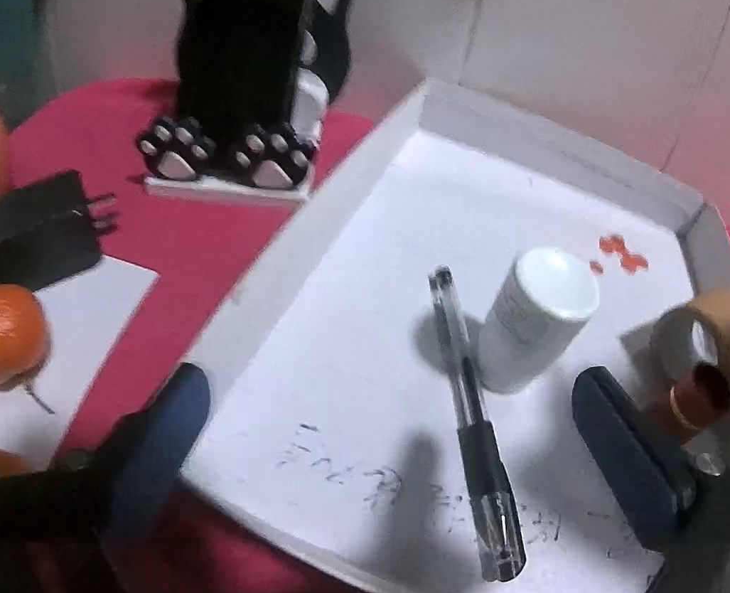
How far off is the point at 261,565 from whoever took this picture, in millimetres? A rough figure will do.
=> 127
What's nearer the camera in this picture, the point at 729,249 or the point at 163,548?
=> point at 163,548
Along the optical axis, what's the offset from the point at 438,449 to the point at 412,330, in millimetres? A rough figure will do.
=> 36
